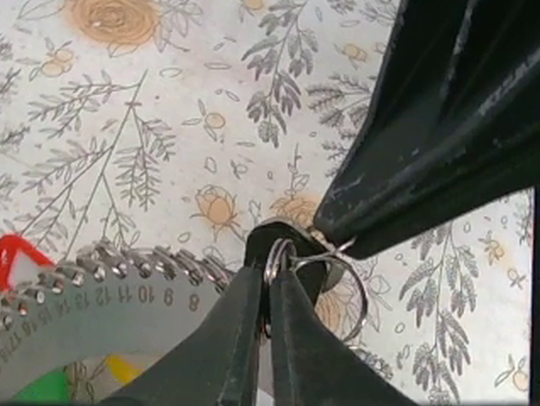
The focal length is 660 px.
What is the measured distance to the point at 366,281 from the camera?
0.284 meters

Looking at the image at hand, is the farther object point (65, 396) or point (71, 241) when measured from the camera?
point (71, 241)

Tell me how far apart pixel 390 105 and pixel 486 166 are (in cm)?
3.3

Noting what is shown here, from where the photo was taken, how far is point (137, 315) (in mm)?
164

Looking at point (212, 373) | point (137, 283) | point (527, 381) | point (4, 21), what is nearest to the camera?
point (212, 373)

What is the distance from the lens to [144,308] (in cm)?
16.4

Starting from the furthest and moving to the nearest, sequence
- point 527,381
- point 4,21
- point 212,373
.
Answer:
point 4,21 > point 527,381 > point 212,373

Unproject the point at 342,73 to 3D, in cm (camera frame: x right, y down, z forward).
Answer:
(3.9, -6.9, 34.8)

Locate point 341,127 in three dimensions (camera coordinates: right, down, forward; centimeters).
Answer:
(3.5, -3.7, 32.7)

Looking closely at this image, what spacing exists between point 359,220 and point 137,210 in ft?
0.476

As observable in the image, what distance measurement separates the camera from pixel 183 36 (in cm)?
33.0

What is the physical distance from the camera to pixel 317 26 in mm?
362

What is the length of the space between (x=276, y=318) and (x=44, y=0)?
261 mm

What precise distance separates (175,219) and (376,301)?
0.092 metres

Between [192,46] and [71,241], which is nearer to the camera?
[71,241]

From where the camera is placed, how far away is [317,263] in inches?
6.05

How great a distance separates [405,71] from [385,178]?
0.030m

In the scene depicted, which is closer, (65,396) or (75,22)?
(65,396)

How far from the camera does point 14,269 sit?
9.54 inches

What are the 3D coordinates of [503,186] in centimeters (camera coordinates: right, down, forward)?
(4.8, -0.3, 13.4)

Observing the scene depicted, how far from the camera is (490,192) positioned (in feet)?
0.442

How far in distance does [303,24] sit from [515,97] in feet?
0.834

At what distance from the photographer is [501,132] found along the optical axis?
125mm
